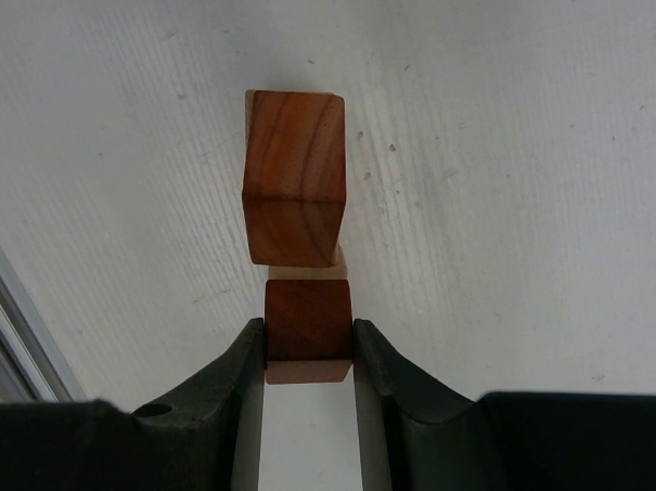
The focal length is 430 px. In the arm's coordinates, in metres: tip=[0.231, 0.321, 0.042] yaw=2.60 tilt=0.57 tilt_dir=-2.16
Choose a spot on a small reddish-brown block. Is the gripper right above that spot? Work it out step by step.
Small reddish-brown block: at (307, 311)
Going straight down, the gripper lands at: (313, 316)
Error right in the picture: about -0.003 m
Error up in the picture: about 0.001 m
Picture right, in the arm's axes = (cos(yaw), sin(yaw)) = (cos(2.60), sin(2.60)) = (-0.857, 0.516)
Picture up, in the arm's axes = (-sin(yaw), cos(yaw)) = (-0.516, -0.857)
Move = error right * picture right + error up * picture up = -0.003 * (-0.857, 0.516) + 0.001 * (-0.516, -0.857) = (0.002, -0.002) m
Target = tip + move = (0.231, 0.321) + (0.002, -0.002) = (0.233, 0.319) m
Length of the move = sqrt(0.002^2 + (-0.002)^2) = 0.003 m
Lined up (within 0.02 m)? 0.003 < 0.02, so yes
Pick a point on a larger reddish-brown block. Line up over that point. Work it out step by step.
Larger reddish-brown block: at (293, 195)
Going straight down, the gripper lands at: (313, 316)
Error right in the picture: about -0.007 m
Error up in the picture: about 0.044 m
Picture right, in the arm's axes = (cos(yaw), sin(yaw)) = (cos(2.60), sin(2.60)) = (-0.857, 0.516)
Picture up, in the arm's axes = (-sin(yaw), cos(yaw)) = (-0.516, -0.857)
Move = error right * picture right + error up * picture up = -0.007 * (-0.857, 0.516) + 0.044 * (-0.516, -0.857) = (-0.017, -0.041) m
Target = tip + move = (0.231, 0.321) + (-0.017, -0.041) = (0.214, 0.280) m
Length of the move = sqrt((-0.017)^2 + (-0.041)^2) = 0.044 m
Lined up already (within 0.02 m)? 0.044 >= 0.02, so no
